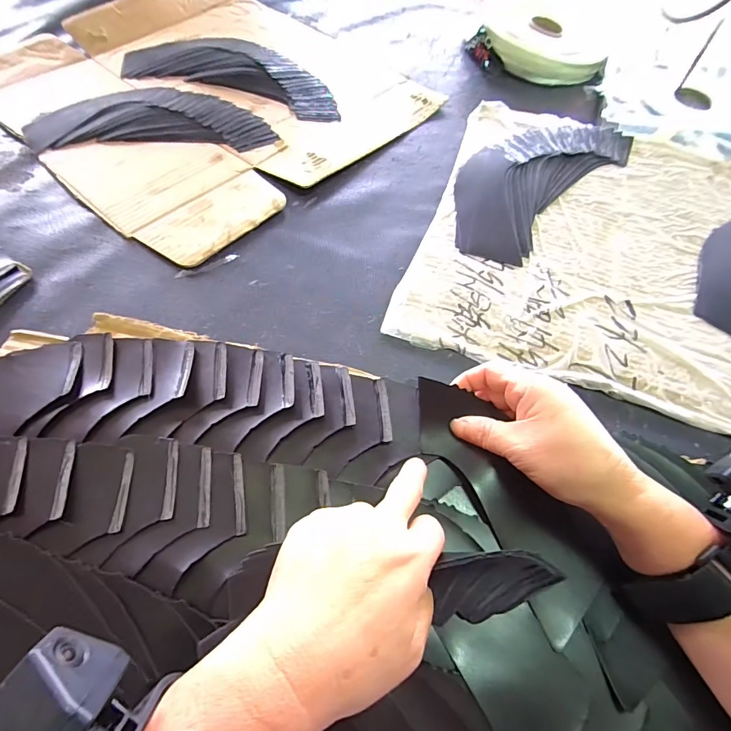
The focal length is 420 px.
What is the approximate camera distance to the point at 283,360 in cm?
31.1

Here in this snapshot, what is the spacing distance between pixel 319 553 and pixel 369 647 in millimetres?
41

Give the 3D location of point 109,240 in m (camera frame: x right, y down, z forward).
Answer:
(-0.237, -0.116, 0.386)

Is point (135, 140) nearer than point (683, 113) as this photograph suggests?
Yes

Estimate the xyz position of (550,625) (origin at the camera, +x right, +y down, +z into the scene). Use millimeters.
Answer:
(101, 142, 228)

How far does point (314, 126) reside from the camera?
0.48m

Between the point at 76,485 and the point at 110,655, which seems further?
the point at 76,485

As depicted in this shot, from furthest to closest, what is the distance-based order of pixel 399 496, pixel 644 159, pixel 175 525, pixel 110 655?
pixel 644 159 → pixel 175 525 → pixel 399 496 → pixel 110 655

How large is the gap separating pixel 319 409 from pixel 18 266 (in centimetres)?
30.4

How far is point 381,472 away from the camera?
0.875ft

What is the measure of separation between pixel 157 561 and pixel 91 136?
46.3cm

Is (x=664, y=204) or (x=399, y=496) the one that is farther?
(x=664, y=204)

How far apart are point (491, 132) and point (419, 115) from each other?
3.68 inches

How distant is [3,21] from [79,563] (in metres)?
0.83

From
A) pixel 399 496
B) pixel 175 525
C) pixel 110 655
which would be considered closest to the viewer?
pixel 110 655

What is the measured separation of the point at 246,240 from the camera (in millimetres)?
390

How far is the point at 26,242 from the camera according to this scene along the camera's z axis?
378 mm

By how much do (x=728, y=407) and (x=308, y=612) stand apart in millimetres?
356

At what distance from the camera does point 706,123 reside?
19.65 inches

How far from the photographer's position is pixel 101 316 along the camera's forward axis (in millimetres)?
328

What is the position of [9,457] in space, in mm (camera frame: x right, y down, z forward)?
(-223, 57, 261)

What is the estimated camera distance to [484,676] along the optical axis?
0.21m

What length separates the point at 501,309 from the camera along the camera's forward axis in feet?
1.17
